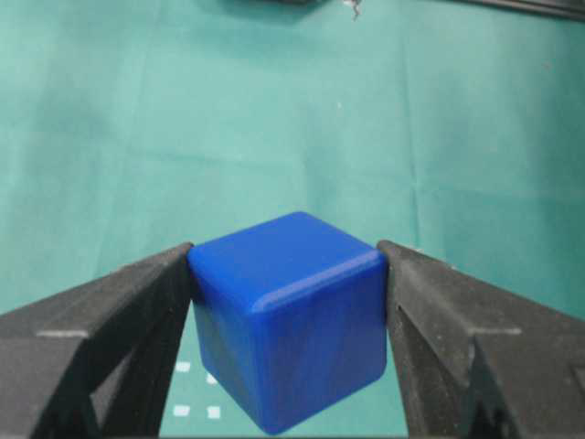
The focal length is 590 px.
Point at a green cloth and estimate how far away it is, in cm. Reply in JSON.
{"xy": [419, 123], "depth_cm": 52.8}
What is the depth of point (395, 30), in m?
0.56
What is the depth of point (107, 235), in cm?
42.7
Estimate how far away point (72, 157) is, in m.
0.45
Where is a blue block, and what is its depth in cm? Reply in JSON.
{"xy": [289, 296], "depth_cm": 13.2}
